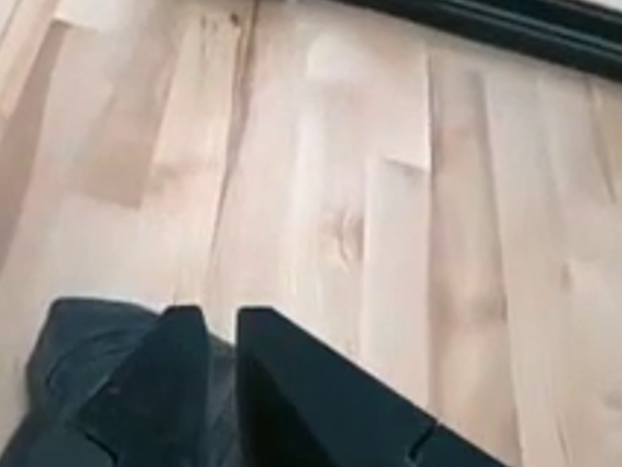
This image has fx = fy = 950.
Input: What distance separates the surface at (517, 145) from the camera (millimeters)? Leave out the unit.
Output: 725
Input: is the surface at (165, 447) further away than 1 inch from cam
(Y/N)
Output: Y
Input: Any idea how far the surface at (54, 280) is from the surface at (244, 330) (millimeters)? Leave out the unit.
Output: 429
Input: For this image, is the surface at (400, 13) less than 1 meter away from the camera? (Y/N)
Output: Y
